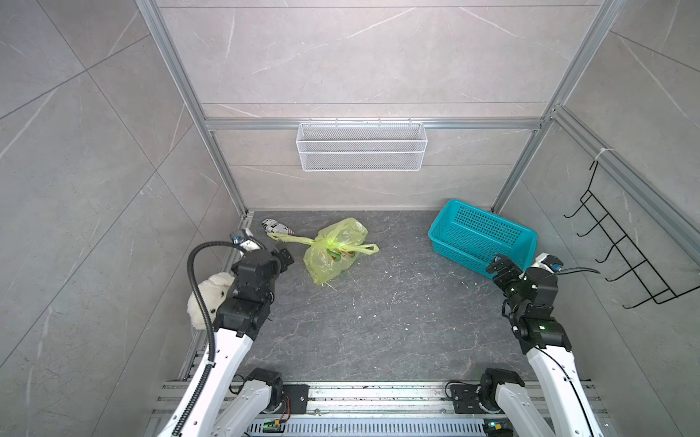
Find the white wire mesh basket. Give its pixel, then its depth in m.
(392, 149), 0.901 m
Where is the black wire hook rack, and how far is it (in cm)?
(660, 292), 58.7 cm
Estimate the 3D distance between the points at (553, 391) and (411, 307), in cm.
49.4
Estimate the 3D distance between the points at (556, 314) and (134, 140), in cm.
138.4
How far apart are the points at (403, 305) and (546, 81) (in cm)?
86.5
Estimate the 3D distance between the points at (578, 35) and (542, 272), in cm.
70.6
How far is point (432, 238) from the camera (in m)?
0.995
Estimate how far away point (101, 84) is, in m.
0.580
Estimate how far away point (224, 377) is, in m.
0.441
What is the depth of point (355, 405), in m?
0.745
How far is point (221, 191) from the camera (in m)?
1.099
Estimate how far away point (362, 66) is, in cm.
80.8
